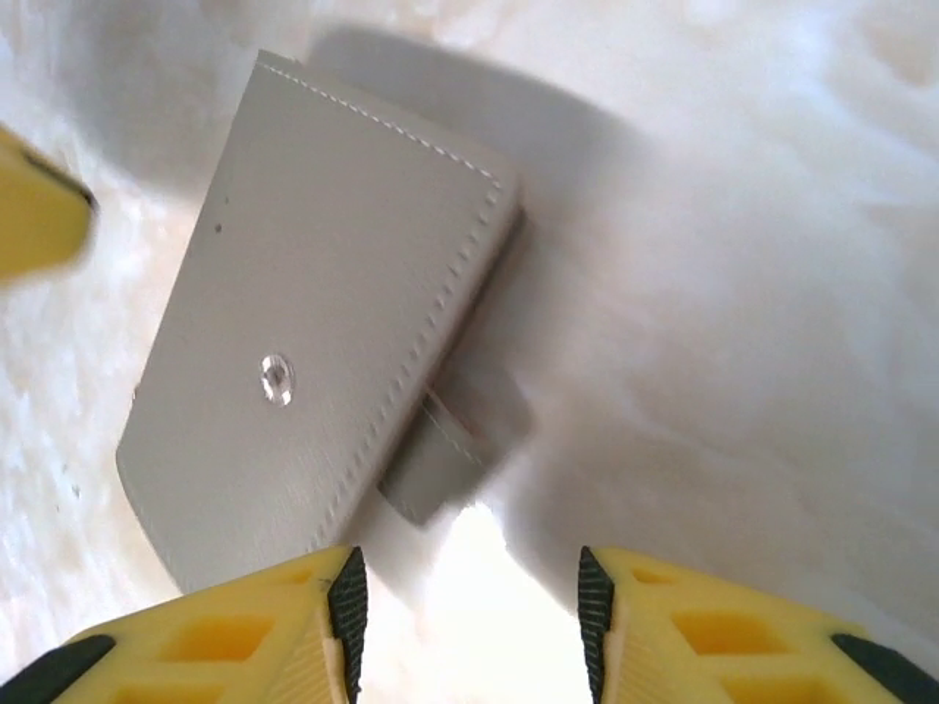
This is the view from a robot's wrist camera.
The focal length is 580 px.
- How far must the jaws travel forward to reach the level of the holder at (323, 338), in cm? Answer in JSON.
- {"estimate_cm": 2.5}
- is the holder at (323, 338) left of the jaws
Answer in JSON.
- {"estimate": true}
